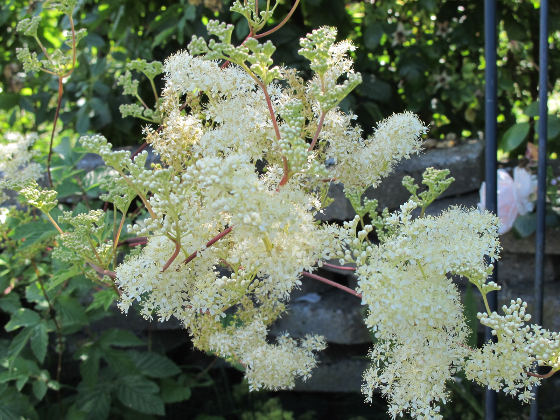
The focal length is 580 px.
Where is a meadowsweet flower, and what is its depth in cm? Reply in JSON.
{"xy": [377, 151], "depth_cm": 26.7}
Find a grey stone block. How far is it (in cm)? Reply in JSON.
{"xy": [415, 168], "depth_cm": 54.2}
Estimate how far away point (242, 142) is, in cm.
24.8
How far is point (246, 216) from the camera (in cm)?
22.3
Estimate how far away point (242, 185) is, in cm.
22.6
